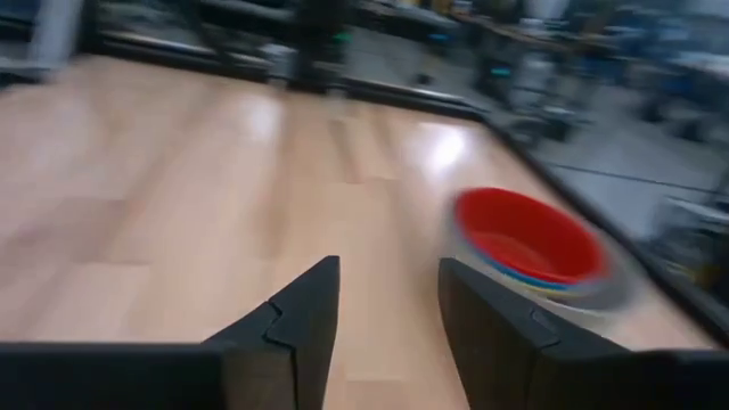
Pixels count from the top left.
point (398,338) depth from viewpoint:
10.4 inches
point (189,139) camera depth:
17.2 inches
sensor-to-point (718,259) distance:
77.5 inches
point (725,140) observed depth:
162.2 inches
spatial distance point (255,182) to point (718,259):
101.9 inches
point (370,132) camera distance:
22.9 inches
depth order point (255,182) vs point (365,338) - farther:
Point (255,182)
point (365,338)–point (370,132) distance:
15.2 inches
